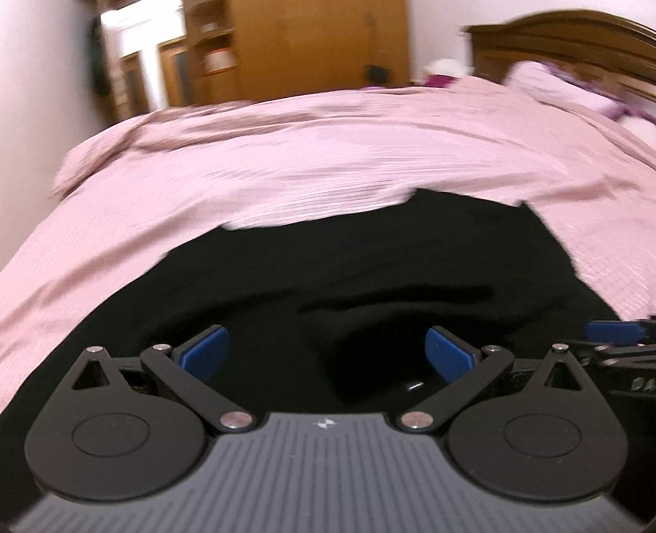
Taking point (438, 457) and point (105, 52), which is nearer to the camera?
point (438, 457)

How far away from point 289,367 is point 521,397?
18.0 cm

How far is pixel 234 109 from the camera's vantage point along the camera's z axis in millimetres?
963

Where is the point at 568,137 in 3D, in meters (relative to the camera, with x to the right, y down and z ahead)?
(0.745, -0.381, 0.668)

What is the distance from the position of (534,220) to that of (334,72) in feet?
9.054

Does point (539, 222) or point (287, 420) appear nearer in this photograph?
point (287, 420)

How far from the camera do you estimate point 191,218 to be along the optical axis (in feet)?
1.318

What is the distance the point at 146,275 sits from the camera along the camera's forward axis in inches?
12.31

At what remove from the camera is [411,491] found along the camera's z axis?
0.041 metres

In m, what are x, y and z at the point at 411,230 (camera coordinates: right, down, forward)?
(0.101, -0.037, 0.353)

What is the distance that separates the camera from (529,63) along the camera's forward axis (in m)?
1.109

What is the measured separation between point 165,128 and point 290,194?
697mm

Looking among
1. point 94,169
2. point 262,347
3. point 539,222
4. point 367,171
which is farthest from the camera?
point 94,169

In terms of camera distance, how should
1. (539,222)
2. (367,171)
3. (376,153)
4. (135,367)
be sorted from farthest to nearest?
(376,153) > (367,171) > (539,222) > (135,367)

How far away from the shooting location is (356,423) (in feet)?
0.197

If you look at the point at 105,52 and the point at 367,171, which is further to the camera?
the point at 105,52

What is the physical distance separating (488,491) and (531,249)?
33.2 cm

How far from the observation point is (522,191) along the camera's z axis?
0.410 meters

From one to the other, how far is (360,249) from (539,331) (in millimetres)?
202

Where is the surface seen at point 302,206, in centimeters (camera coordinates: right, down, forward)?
(-3.2, -7.6, 41.5)

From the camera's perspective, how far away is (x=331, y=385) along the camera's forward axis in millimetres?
202

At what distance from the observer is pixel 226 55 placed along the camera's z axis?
7.419 ft

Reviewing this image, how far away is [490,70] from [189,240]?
2.000 metres
